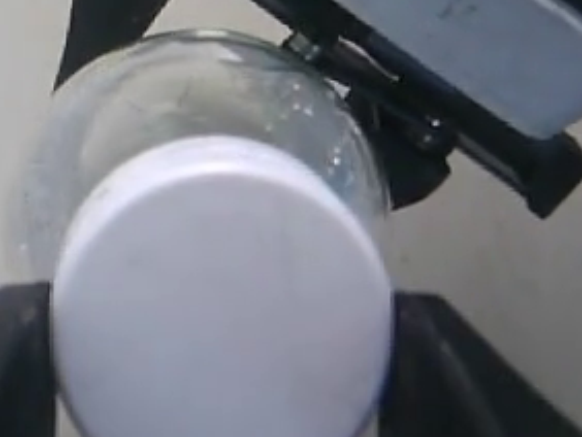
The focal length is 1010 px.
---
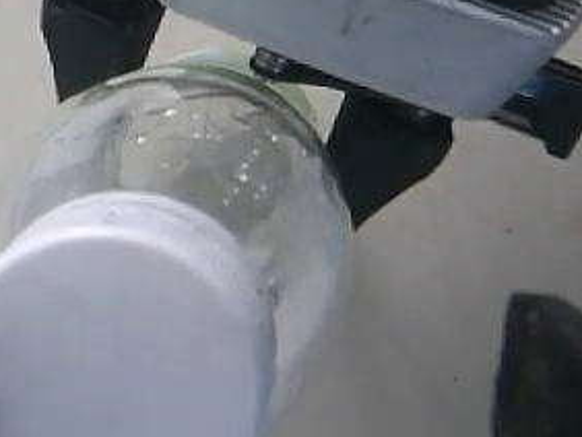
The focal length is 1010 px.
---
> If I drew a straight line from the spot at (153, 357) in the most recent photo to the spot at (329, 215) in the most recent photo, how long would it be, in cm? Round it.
8 cm
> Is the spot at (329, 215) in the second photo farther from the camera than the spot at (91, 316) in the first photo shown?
yes
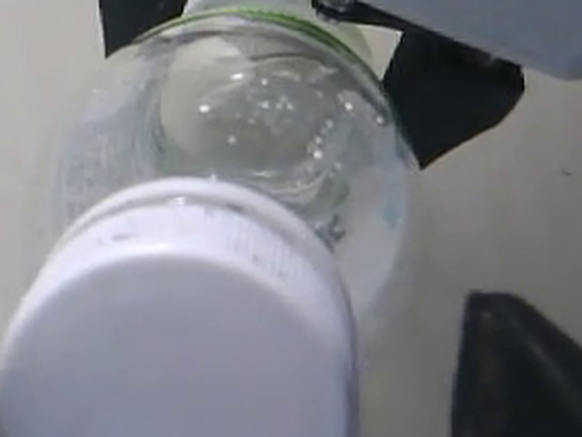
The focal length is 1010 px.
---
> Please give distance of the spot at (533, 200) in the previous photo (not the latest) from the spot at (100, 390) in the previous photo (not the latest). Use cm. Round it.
23 cm
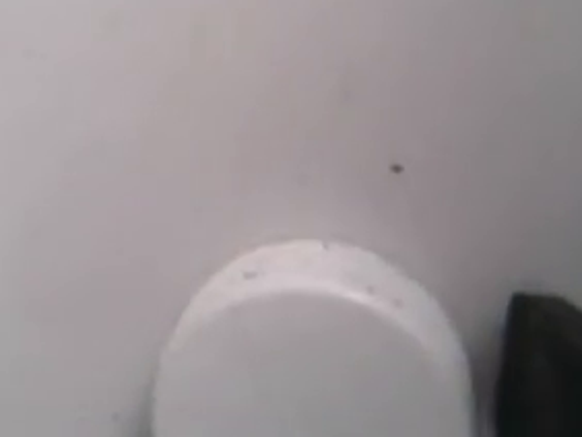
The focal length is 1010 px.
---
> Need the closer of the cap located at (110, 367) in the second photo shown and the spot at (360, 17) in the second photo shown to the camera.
the cap located at (110, 367) in the second photo shown
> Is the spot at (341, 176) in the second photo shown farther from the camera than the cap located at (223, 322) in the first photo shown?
yes
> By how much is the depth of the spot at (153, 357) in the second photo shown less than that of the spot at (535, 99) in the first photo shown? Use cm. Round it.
6 cm
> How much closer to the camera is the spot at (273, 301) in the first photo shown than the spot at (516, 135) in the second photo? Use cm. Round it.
21 cm
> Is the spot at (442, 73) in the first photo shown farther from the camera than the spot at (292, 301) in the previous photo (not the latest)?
yes
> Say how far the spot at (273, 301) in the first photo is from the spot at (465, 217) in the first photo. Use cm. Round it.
23 cm
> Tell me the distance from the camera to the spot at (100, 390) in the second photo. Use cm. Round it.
12 cm
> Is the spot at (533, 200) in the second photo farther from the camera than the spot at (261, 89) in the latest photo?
yes
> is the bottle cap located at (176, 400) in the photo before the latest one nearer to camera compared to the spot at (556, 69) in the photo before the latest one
yes
